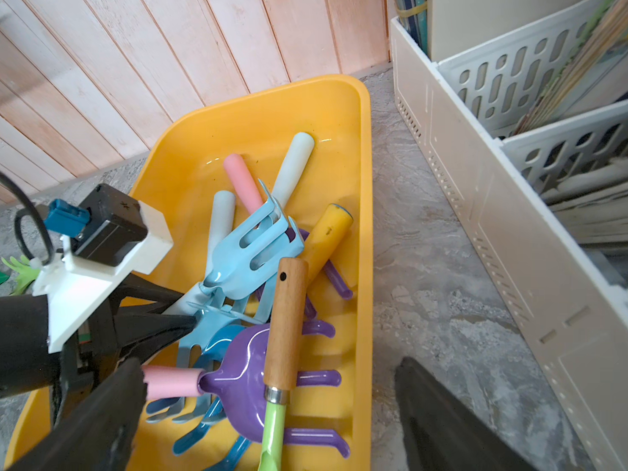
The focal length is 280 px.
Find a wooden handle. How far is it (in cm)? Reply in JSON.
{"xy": [289, 293], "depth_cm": 20.1}
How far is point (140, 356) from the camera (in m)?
0.215
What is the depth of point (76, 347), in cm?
17.5
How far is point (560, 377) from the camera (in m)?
0.150
